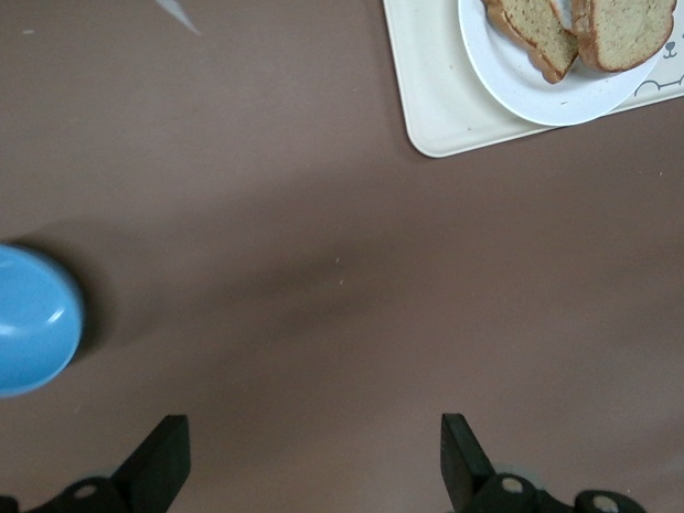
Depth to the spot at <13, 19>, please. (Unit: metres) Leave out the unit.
0.349
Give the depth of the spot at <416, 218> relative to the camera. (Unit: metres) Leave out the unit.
0.451
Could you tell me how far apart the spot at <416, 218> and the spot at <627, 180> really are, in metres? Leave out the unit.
0.253
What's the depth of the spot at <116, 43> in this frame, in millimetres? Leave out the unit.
364
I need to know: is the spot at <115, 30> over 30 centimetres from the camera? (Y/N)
Y
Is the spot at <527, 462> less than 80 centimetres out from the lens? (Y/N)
Y
